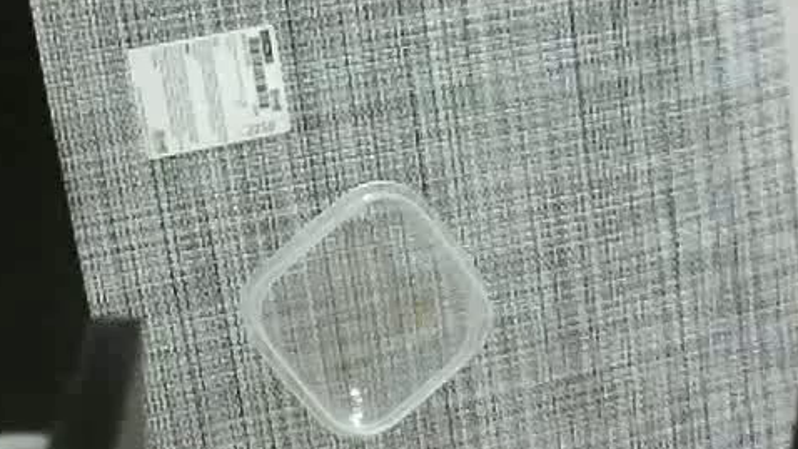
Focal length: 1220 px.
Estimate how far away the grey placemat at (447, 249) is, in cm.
57.5
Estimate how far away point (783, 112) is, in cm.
57.3
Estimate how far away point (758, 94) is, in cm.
56.7
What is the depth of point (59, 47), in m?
0.488
